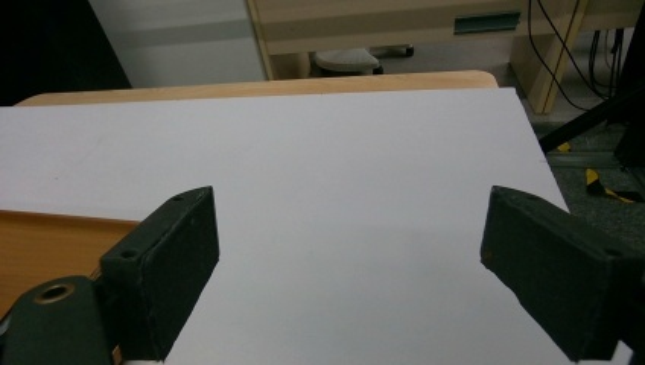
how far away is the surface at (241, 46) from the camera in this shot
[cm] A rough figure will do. 140 centimeters
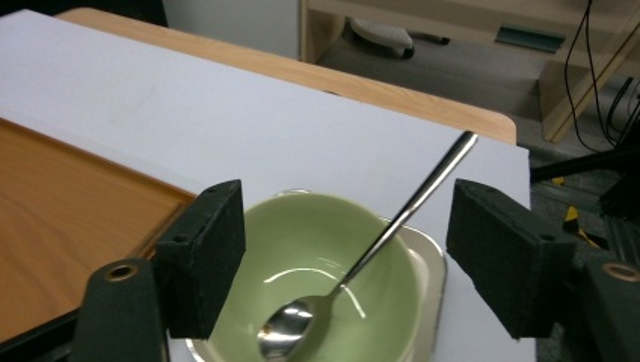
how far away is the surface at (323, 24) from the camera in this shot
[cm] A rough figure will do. 163 centimeters
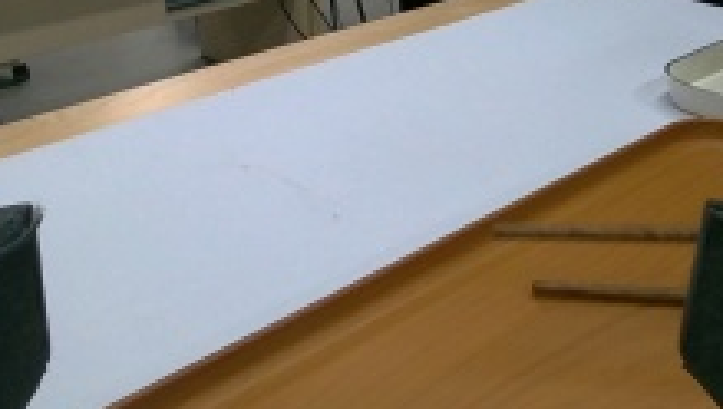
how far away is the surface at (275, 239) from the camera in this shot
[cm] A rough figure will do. 32 centimeters
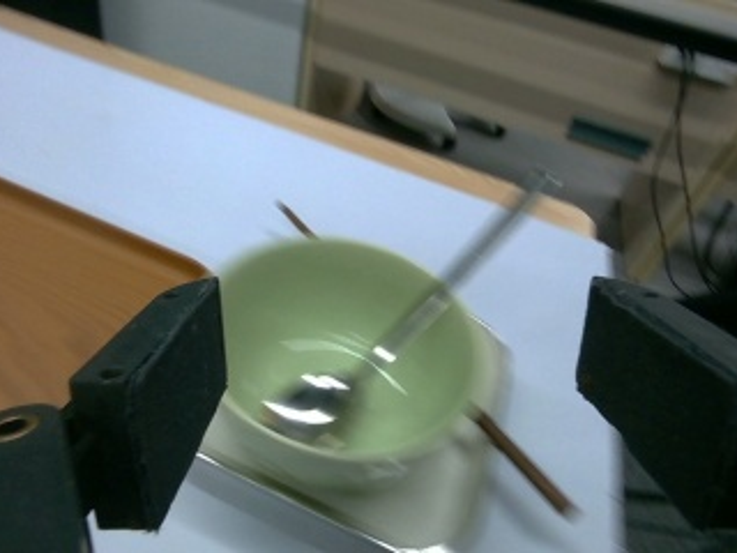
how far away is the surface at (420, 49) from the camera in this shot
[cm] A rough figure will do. 136 centimeters
